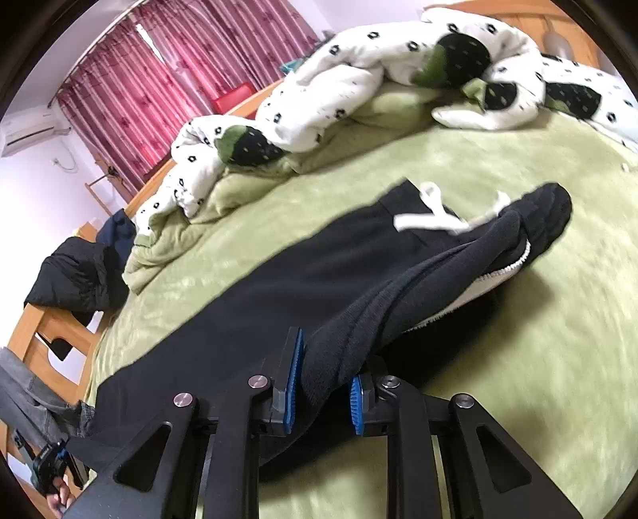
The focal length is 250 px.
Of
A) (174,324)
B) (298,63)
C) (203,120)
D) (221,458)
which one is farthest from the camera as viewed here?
(203,120)

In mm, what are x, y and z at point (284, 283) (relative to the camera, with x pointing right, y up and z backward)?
(-50, -14, -315)

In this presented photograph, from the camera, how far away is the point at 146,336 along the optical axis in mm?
479

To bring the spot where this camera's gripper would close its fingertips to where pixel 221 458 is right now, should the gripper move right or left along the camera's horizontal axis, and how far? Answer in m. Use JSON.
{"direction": "left", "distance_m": 0.027}

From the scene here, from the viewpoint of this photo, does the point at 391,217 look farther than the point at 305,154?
No

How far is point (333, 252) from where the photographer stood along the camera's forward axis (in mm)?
299

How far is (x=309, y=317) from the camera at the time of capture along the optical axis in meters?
0.263

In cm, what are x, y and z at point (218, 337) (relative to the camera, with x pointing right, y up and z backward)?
(-15.0, -9.3, -32.0)

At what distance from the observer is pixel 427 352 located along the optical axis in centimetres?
18.2

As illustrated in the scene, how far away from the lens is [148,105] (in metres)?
1.416

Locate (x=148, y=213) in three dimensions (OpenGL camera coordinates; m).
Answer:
(-0.540, 0.182, -0.607)

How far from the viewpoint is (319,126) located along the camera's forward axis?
452 mm

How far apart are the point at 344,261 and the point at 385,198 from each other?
0.096 metres

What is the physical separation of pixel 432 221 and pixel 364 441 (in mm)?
205

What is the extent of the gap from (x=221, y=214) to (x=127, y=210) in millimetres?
622

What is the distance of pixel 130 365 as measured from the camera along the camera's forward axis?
1.352 ft

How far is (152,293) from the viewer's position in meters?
0.631

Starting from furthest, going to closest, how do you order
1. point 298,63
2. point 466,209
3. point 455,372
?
point 298,63 → point 466,209 → point 455,372

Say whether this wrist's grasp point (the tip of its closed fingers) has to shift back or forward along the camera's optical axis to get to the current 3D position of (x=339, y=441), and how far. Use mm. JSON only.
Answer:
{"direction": "forward", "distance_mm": 40}

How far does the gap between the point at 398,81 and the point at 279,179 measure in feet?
1.271

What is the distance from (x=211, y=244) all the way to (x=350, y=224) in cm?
43.9

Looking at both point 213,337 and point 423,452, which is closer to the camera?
point 423,452

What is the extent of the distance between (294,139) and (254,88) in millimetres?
1799

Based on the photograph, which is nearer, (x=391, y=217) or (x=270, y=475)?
(x=270, y=475)

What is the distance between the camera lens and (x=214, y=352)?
0.306 m

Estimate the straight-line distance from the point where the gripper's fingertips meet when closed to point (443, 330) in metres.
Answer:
0.116

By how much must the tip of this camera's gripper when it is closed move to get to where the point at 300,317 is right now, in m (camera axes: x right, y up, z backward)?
(-0.026, -0.013, -0.140)
